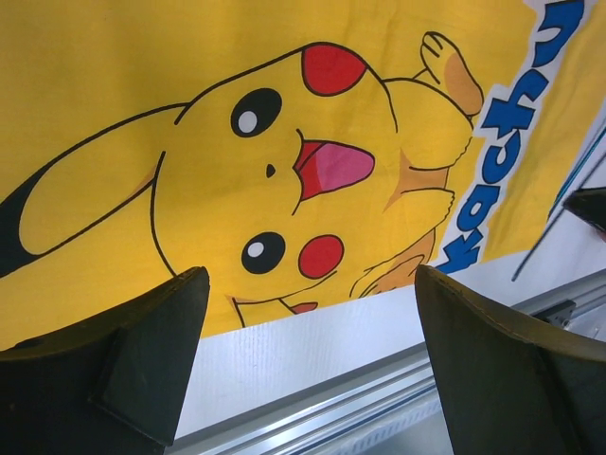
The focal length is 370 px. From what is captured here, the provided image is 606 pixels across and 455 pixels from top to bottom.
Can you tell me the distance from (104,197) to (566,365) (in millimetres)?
178

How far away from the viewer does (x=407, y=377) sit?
41.7 centimetres

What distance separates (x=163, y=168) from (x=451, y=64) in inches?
7.23

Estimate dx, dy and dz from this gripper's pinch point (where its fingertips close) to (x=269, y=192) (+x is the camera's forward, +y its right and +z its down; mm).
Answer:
(61, -23, -39)

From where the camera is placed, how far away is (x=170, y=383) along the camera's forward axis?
111 millimetres

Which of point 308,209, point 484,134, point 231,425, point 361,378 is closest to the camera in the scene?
point 308,209

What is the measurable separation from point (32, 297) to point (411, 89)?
0.232 metres

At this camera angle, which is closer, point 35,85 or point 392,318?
point 35,85

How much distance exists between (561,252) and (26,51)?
21.57 inches

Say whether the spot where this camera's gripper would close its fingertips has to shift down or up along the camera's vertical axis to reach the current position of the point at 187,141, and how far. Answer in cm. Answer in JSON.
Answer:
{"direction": "up", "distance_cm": 6.0}

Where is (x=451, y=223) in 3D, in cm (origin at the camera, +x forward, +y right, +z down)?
(31.4, 12.2, -0.4)

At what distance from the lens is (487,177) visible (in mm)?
308

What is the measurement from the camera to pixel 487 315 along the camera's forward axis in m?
0.092

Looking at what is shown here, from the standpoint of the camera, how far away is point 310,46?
18.2cm

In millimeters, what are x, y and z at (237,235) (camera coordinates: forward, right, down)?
(214, -41, 4)

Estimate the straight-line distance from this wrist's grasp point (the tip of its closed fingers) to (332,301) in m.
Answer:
0.143

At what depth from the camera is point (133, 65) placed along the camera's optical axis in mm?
150

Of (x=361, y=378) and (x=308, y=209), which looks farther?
(x=361, y=378)

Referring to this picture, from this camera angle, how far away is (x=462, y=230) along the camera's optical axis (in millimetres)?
328

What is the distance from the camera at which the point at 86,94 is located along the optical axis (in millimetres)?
147

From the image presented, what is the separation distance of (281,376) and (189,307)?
200mm

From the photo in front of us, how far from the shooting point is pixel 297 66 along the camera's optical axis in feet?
0.601

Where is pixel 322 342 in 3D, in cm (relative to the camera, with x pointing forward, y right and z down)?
(30.8, 1.2, 9.5)

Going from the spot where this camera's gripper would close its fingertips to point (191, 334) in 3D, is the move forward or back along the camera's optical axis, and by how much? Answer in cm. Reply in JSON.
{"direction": "back", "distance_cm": 1.9}

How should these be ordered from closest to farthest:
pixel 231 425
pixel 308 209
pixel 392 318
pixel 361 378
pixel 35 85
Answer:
pixel 35 85 → pixel 308 209 → pixel 231 425 → pixel 392 318 → pixel 361 378
